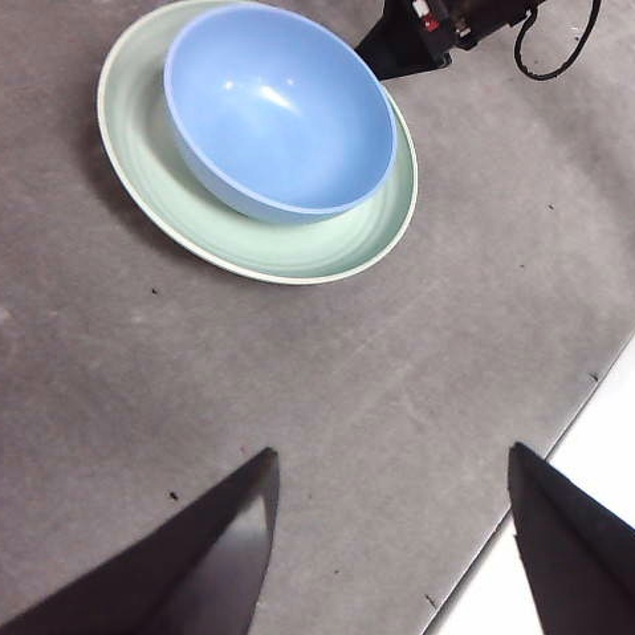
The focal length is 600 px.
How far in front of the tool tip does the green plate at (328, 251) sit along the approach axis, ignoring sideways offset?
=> 30.1cm
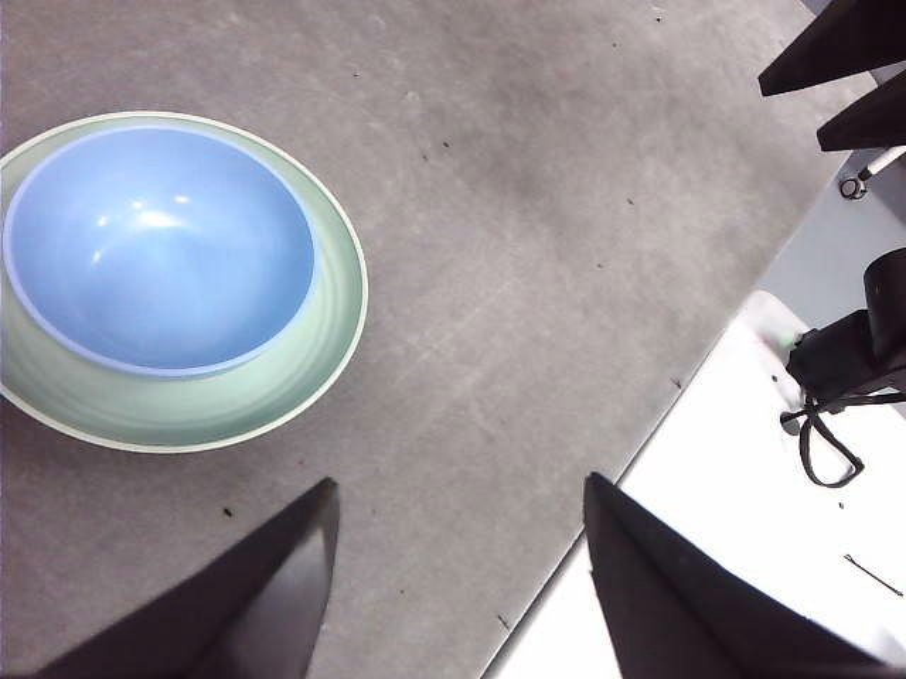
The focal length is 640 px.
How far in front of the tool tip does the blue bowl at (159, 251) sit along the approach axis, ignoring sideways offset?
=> 24.8cm
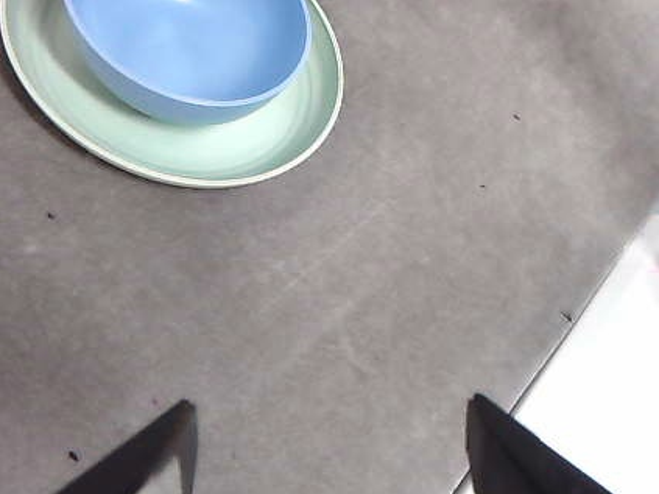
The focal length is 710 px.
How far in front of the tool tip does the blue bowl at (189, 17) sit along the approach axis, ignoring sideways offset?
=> 35.6cm
